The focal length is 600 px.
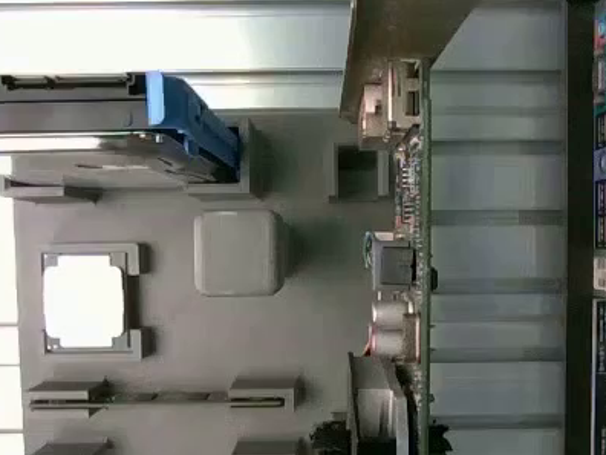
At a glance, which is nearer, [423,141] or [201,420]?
[423,141]

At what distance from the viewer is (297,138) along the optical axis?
0.344 meters

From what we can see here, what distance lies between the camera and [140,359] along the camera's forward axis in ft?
1.091

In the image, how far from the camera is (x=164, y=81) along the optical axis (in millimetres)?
186

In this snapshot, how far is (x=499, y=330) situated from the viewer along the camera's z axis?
337mm

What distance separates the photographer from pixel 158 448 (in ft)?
1.125

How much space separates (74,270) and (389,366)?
0.798 feet

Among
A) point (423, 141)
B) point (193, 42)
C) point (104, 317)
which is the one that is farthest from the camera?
point (193, 42)

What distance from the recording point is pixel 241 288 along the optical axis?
0.202 m

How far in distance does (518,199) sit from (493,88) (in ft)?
0.212

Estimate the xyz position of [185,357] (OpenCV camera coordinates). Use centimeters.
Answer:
(-6.6, 7.4, 34.4)

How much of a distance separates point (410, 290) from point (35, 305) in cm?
27.4

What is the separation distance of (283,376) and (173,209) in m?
0.113

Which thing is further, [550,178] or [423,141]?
[550,178]

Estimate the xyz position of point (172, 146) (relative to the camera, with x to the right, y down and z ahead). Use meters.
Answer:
(-0.044, -0.027, 0.211)

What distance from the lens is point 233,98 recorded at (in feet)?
1.155

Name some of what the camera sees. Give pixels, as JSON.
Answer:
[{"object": "gpu", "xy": [412, 204]}]

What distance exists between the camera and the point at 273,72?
0.350 metres
